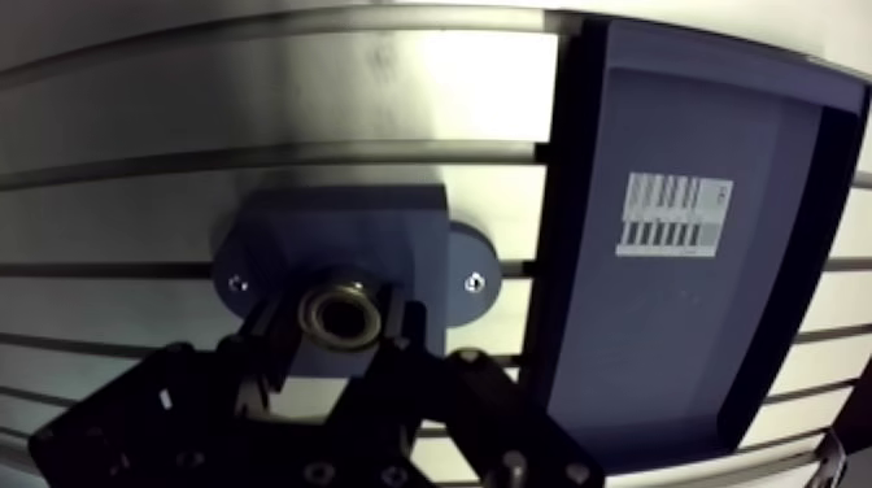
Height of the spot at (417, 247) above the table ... 2.1 centimetres
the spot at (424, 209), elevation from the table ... 1.9 centimetres
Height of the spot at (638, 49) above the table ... 2.7 centimetres
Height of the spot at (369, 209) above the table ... 2.0 centimetres
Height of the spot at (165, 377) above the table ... 8.6 centimetres
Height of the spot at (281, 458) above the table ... 11.4 centimetres
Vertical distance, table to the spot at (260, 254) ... 2.3 centimetres
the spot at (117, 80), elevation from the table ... 0.0 centimetres
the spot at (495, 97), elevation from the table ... 0.0 centimetres
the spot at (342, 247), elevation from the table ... 2.2 centimetres
